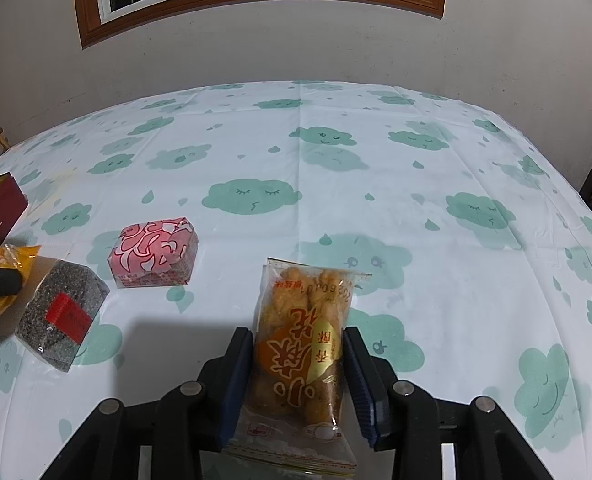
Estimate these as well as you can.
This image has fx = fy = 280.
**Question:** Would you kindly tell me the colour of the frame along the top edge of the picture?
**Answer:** The frame is brown.

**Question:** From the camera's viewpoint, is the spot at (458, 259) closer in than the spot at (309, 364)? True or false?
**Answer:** False

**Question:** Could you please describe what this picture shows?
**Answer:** A black two-fingered gripper reaches over a table with a cloud-patterned white and green cover, where a few small packaged items are laid out in front of a plain wall.

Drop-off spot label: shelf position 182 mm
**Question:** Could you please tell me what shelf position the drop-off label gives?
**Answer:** 182 mm

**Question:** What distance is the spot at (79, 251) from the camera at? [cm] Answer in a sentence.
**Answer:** The depth is 16.6 cm.

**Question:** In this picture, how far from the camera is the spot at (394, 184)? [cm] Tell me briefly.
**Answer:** Roughly 21.3 cm from the viewpoint.

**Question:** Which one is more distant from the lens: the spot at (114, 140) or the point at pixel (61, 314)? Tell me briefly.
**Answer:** The spot at (114, 140), by depth.

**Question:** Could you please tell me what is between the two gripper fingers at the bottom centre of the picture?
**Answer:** It is a clear plastic packet with brown, rounded pieces inside.

